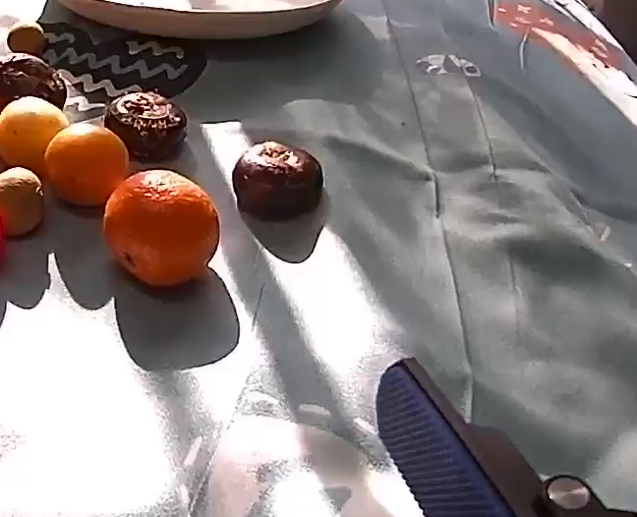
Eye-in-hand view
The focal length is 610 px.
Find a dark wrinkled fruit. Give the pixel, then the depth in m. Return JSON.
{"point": [276, 179], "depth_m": 0.27}
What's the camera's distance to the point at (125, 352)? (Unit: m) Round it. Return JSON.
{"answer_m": 0.20}
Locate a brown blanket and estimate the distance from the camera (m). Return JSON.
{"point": null, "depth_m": null}
